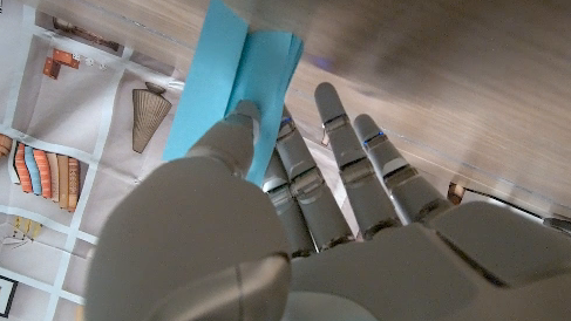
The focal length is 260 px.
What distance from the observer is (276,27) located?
13.2cm

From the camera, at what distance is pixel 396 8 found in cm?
8.2

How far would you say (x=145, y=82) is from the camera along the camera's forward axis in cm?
54.0

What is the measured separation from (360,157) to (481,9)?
65 millimetres

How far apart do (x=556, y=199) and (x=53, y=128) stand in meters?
0.825

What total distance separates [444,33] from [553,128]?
0.264 feet

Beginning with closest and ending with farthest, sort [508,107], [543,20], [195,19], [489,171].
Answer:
[543,20] < [508,107] < [195,19] < [489,171]

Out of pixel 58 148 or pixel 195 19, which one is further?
pixel 58 148

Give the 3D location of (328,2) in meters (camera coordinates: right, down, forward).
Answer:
(0.015, -0.050, 0.094)

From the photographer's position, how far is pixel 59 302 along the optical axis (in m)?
0.584

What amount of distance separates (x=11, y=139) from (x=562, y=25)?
0.802 metres

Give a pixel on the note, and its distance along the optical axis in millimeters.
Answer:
[231,61], 135 millimeters

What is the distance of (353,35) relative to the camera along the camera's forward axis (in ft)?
0.360

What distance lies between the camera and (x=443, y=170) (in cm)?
41.6

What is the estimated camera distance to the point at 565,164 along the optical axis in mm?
155

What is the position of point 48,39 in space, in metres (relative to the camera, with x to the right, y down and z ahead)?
(-0.465, -0.217, 0.544)

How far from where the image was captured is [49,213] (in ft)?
1.875

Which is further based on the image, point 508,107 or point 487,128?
point 487,128
